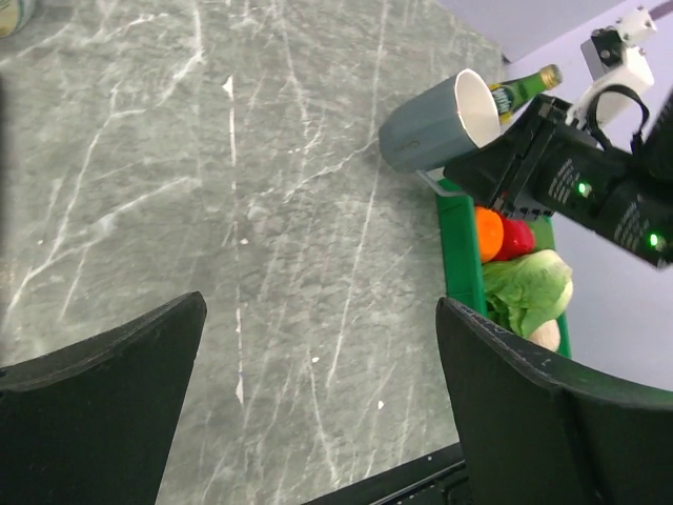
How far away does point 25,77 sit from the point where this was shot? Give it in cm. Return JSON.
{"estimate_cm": 31.1}
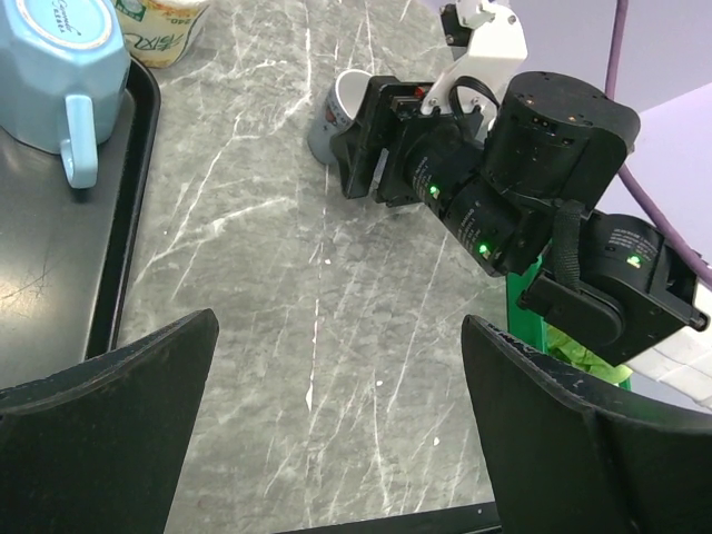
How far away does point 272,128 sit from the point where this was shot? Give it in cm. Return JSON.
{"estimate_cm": 45.6}
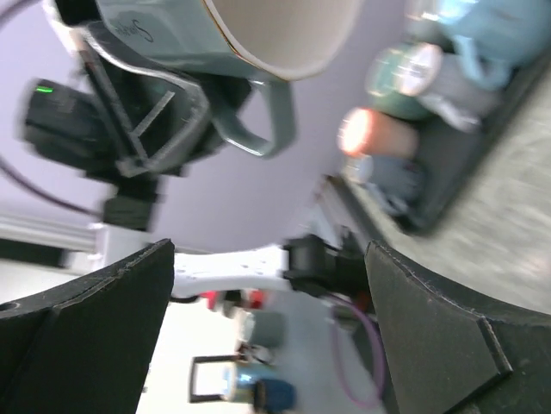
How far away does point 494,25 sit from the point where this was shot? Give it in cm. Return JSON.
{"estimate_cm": 36.2}
